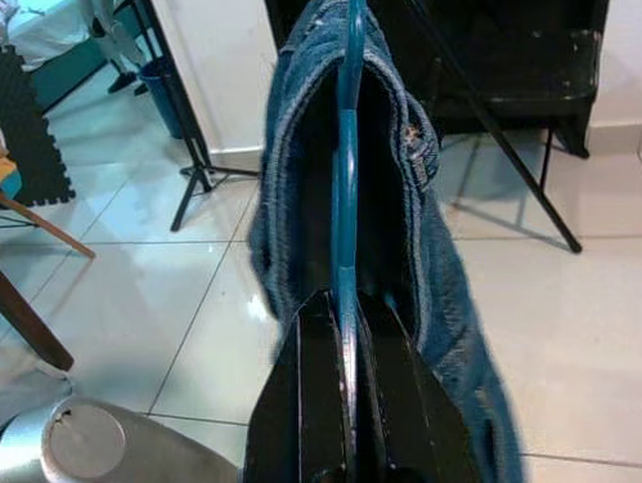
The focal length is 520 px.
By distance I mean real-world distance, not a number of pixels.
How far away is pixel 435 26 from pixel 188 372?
86.6cm

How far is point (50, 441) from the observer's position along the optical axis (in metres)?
0.32

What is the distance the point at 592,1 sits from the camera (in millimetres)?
1144

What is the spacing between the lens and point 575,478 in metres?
0.83

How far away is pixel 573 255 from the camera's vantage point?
1152 millimetres

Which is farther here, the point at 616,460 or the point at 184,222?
the point at 184,222

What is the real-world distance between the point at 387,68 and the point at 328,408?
65 mm

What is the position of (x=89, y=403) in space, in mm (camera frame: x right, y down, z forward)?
(-156, 109, 346)

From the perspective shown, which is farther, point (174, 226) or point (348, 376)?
point (174, 226)

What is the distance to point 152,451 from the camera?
1.164ft

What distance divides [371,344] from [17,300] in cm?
126.2

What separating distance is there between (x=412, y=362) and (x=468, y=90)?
1.00 m

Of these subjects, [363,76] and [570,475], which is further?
[570,475]

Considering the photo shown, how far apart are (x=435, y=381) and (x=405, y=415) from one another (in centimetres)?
1.0

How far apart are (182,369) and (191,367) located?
0.071ft

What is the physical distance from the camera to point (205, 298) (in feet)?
4.35

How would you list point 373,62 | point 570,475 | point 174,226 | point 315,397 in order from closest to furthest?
1. point 315,397
2. point 373,62
3. point 570,475
4. point 174,226

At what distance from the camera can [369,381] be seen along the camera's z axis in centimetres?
7.7

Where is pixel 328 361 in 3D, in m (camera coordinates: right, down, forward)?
(0.001, 0.018, 0.079)

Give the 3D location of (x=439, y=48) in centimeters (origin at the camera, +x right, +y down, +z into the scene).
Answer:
(21.4, -35.1, 95.0)

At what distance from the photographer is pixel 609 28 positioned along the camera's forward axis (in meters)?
1.18

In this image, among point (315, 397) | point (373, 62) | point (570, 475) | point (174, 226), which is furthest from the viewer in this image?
point (174, 226)

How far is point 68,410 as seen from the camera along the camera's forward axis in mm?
336
